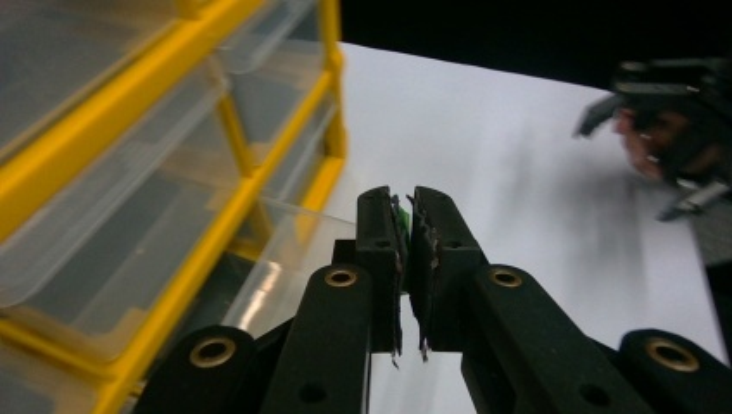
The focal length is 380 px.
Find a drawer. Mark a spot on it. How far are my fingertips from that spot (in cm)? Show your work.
Where the fingertips would meet: pixel (398, 232), depth ≈ 11.4 cm
Drawer: pixel (92, 257), depth ≈ 13.7 cm
Ahead = object depth - fingertip depth = 13.7 - 11.4 = 2.3 cm
Right of the fingertips ≈ -11.0 cm
Down from the fingertips ≈ 1.1 cm
Distance = √(ahead² + right² + down²) = √(2.3² + (-11.0)² + 1.1²) = 11.3 cm
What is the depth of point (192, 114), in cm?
15.4
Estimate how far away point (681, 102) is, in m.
0.280
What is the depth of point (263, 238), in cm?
27.7
